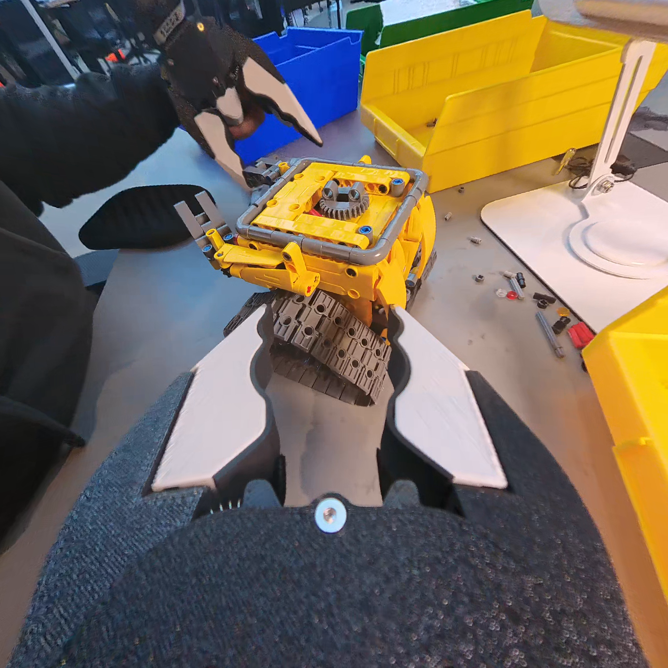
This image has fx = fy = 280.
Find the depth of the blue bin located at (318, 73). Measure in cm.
45.2

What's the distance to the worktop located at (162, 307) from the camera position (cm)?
30.0

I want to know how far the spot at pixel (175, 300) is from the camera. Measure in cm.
30.2

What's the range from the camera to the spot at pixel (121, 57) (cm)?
370.4

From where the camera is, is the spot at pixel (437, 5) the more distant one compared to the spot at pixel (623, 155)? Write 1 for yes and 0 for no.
1

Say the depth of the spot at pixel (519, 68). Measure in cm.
44.0

